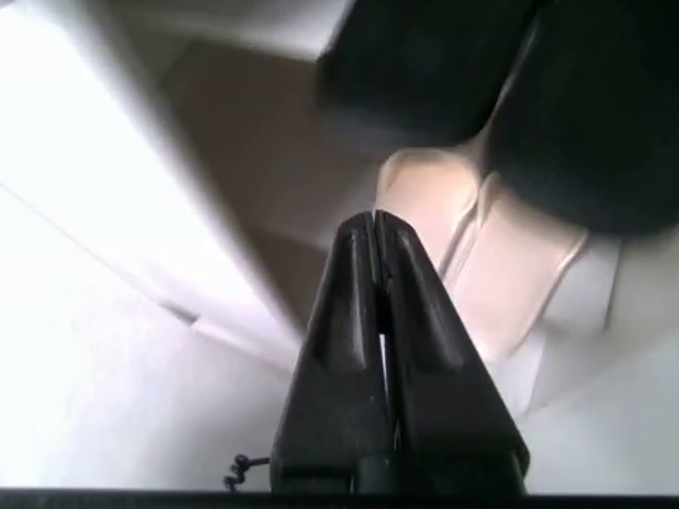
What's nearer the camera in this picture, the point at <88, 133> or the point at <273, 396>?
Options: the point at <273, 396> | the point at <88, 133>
the point at <88, 133>
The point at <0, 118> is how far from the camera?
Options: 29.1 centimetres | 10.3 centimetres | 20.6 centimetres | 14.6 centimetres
29.1 centimetres
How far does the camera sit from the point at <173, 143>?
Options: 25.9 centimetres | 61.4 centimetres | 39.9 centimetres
25.9 centimetres
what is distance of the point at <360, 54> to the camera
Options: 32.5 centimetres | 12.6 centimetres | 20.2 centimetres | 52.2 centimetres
20.2 centimetres
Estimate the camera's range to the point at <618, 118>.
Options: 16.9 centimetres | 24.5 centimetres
16.9 centimetres
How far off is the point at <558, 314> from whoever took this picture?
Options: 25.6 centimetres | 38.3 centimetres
38.3 centimetres
